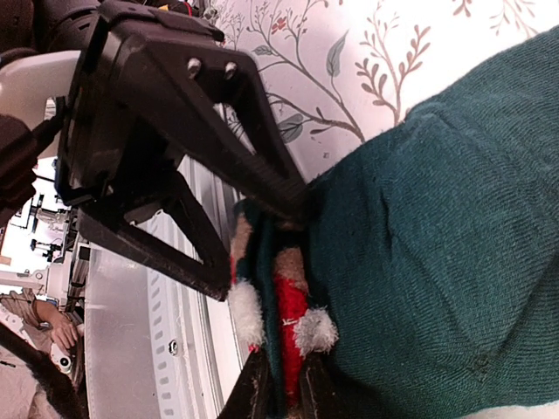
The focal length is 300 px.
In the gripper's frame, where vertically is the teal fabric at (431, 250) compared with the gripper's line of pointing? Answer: Up 52 mm.
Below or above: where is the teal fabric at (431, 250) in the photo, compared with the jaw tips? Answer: Above.
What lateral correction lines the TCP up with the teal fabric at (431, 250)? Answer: Right 33 mm.
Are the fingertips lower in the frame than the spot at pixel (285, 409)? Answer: No.
